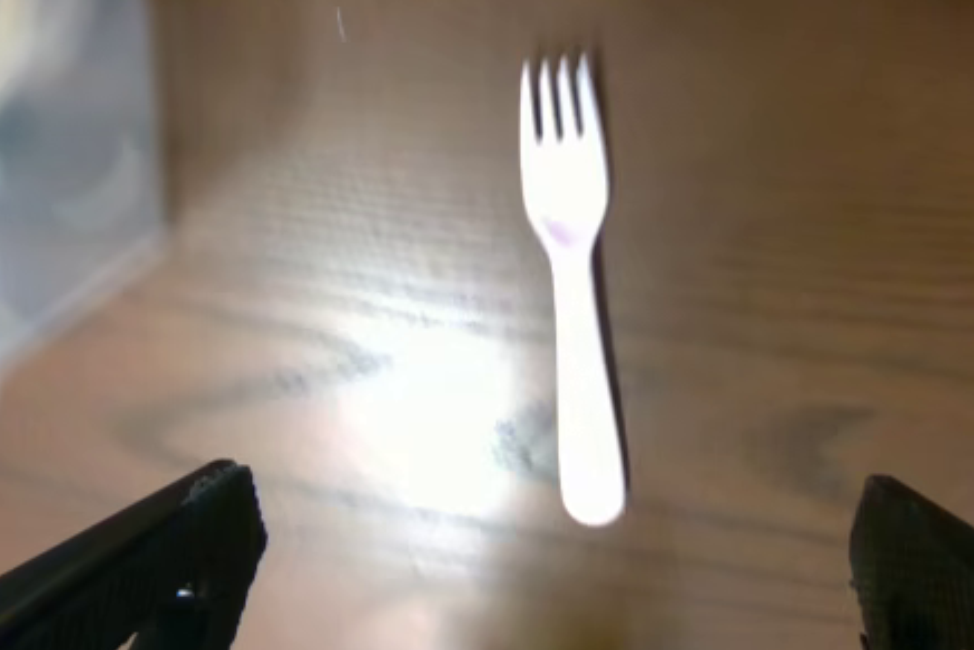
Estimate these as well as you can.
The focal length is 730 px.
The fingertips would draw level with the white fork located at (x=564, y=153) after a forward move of 13.9 cm.
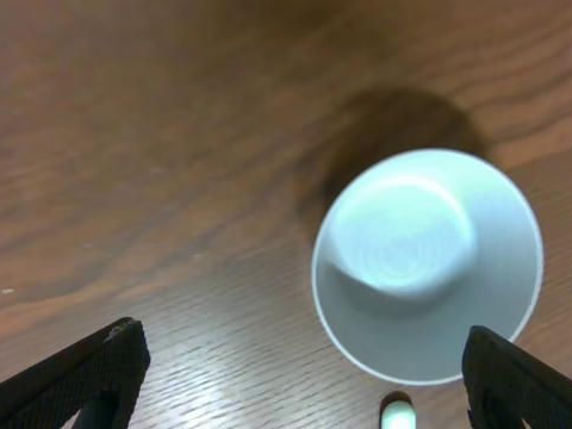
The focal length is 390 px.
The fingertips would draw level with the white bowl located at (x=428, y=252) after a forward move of 13.9 cm.
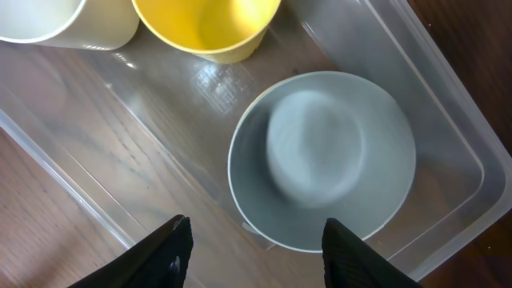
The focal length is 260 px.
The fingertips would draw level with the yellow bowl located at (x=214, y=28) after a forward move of 15.9 cm.
